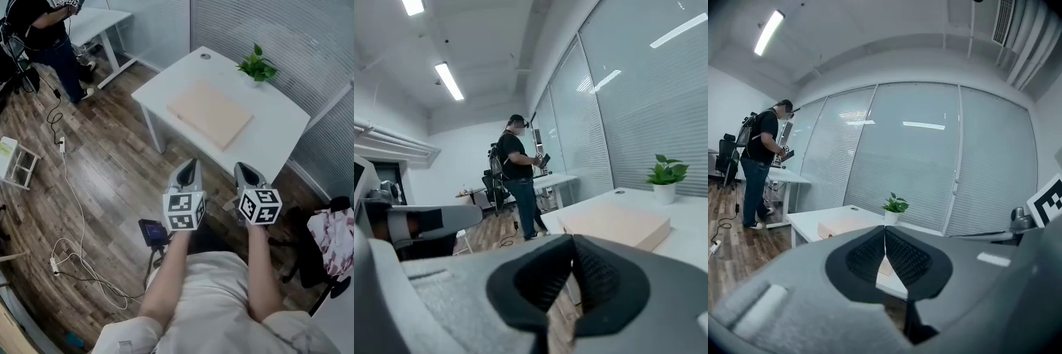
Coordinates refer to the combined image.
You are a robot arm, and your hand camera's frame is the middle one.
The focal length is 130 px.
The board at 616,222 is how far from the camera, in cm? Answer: 32.5
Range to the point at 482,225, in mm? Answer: 3148
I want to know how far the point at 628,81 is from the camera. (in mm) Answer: 635
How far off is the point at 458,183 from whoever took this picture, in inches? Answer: 162.1
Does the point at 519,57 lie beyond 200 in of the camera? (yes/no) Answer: No.
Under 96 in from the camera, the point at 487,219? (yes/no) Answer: No.
